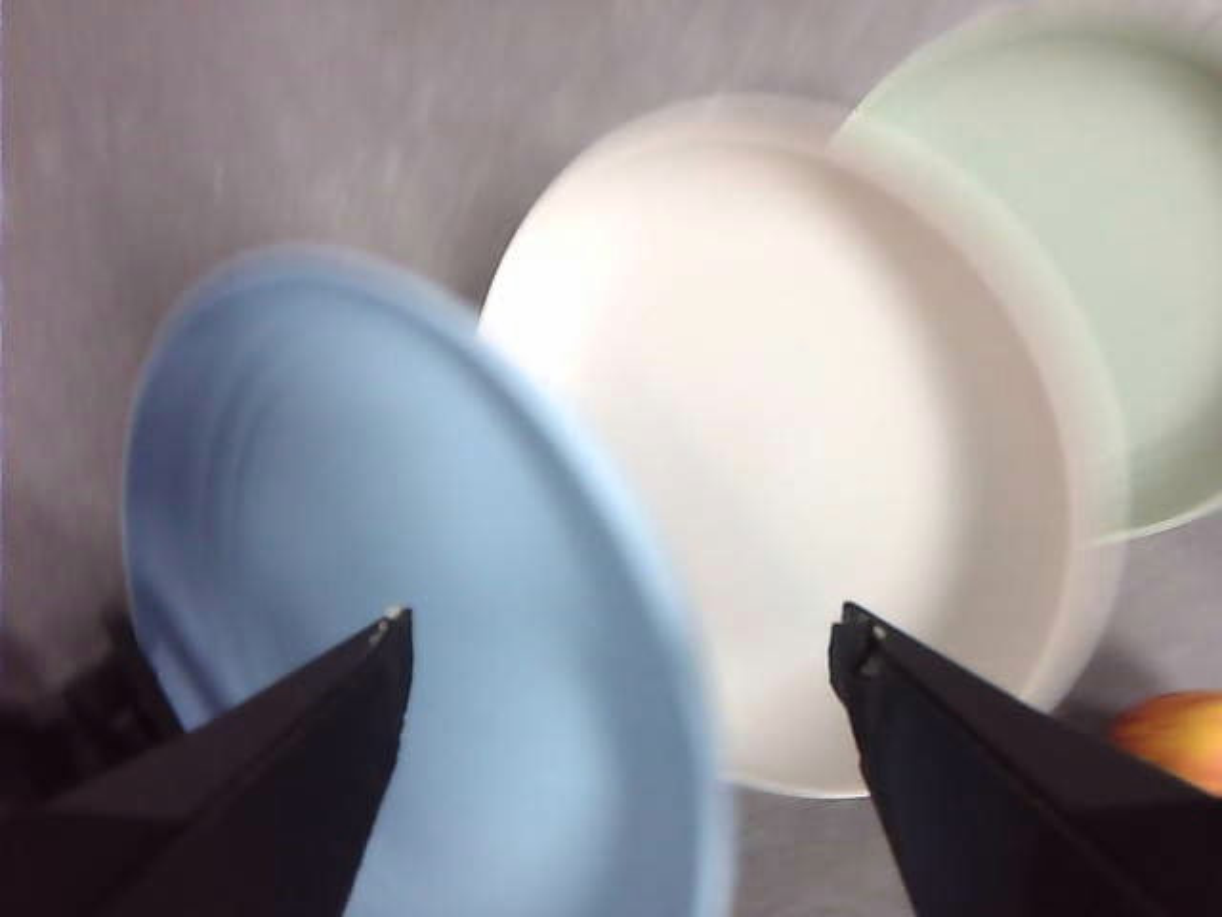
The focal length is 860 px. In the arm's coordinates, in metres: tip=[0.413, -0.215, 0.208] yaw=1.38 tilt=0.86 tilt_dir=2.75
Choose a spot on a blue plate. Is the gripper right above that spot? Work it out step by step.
Blue plate: at (337, 459)
Where the gripper would land: (570, 707)
Error right in the picture ≈ -0.055 m
Error up in the picture ≈ 0.058 m
Picture right, in the arm's axes = (cos(yaw), sin(yaw)) = (cos(1.38), sin(1.38)) = (0.190, 0.982)
Picture up, in the arm's axes = (-sin(yaw), cos(yaw)) = (-0.982, 0.190)
Move = error right · picture right + error up · picture up = -0.055 · (0.190, 0.982) + 0.058 · (-0.982, 0.190) = (-0.067, -0.043) m
Goal = tip + move = (0.413, -0.215) + (-0.067, -0.043) = (0.346, -0.258) m
Distance to move = √((-0.067)² + (-0.043)²) = 0.080 m
Lined up (within 0.02 m)? 0.080 ≥ 0.02, so no
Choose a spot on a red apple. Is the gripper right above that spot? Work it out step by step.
Red apple: at (1173, 730)
Where the gripper would land: (570, 707)
Error right in the picture ≈ 0.234 m
Error up in the picture ≈ 0.020 m (as if seen from straight overhead; perspective puts the point's pixel below the landing spot)
Picture right, in the arm's axes = (cos(yaw), sin(yaw)) = (cos(1.38), sin(1.38)) = (0.190, 0.982)
Picture up, in the arm's axes = (-sin(yaw), cos(yaw)) = (-0.982, 0.190)
Move = error right · picture right + error up · picture up = 0.234 · (0.190, 0.982) + 0.020 · (-0.982, 0.190) = (0.025, 0.234) m
Goal = tip + move = (0.413, -0.215) + (0.025, 0.234) = (0.438, 0.019) m
Distance to move = √(0.025² + 0.234²) = 0.235 m
Lined up (within 0.02 m)? 0.235 ≥ 0.02, so no
